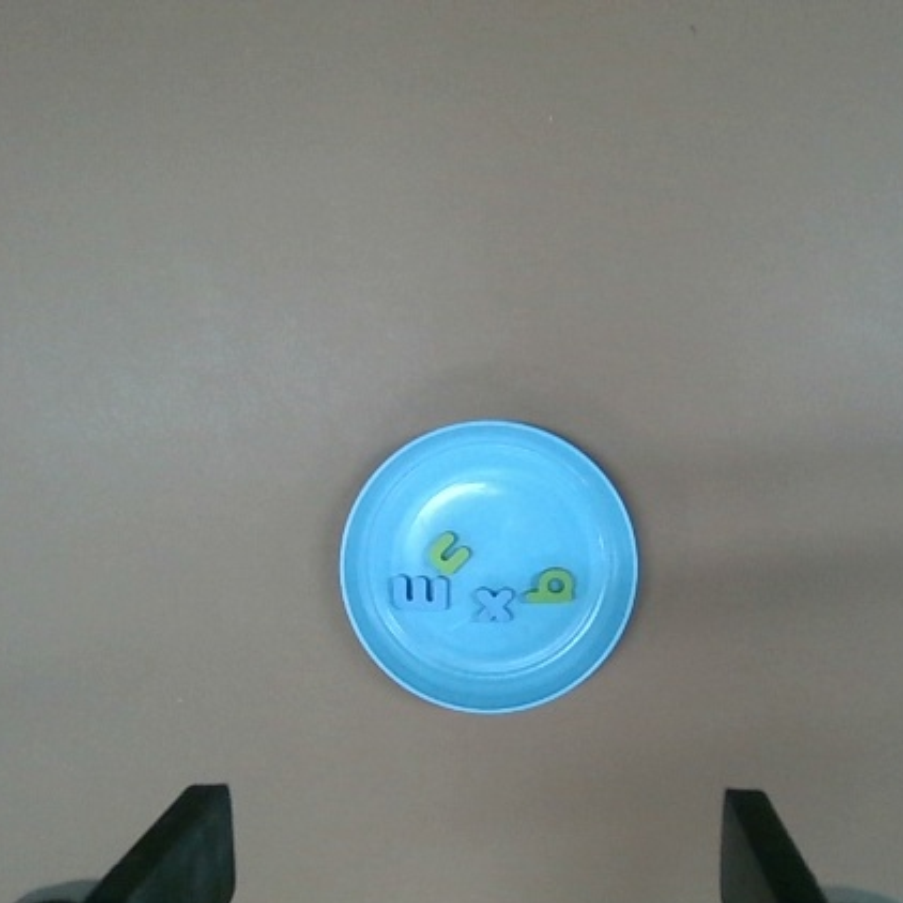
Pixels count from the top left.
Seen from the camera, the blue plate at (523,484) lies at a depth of 0.57 metres.
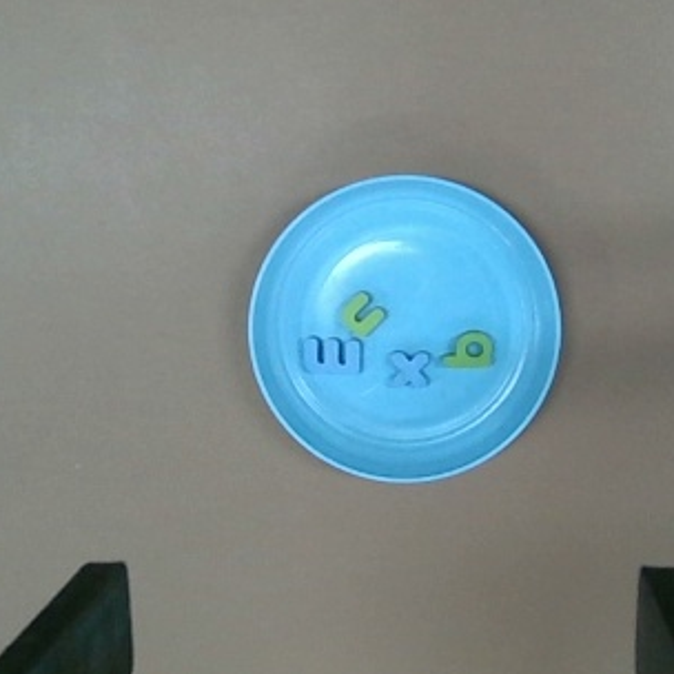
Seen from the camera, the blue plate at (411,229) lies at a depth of 0.56 metres.
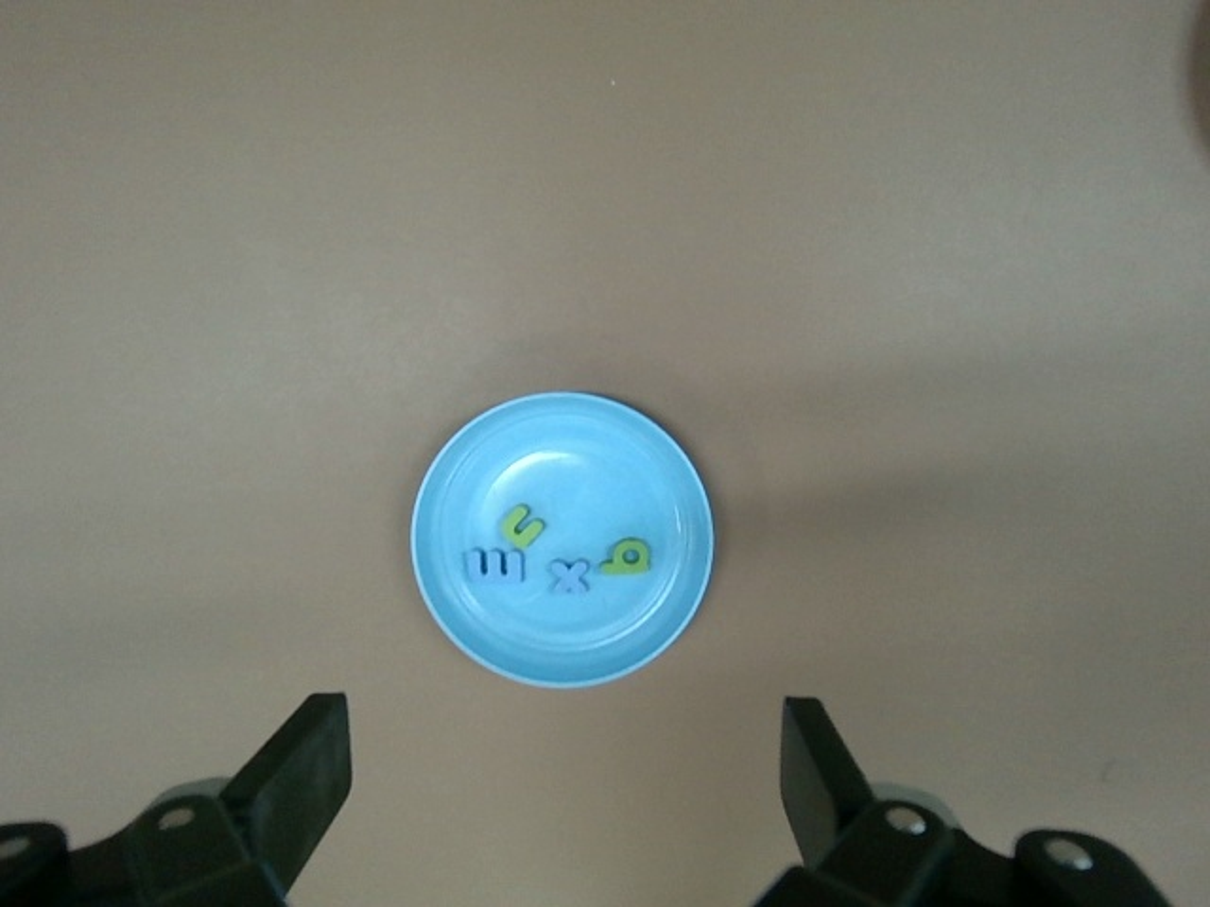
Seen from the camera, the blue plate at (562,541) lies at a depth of 0.51 metres.
